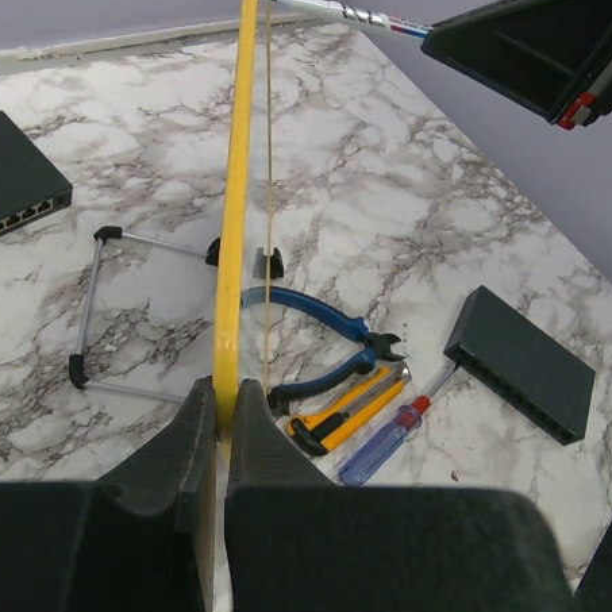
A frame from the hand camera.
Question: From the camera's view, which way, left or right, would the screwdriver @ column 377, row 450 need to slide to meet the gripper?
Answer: left

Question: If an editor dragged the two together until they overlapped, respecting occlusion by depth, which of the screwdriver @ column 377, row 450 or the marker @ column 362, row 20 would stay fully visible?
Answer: the marker

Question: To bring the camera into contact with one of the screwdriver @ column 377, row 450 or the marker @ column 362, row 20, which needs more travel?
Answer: the screwdriver

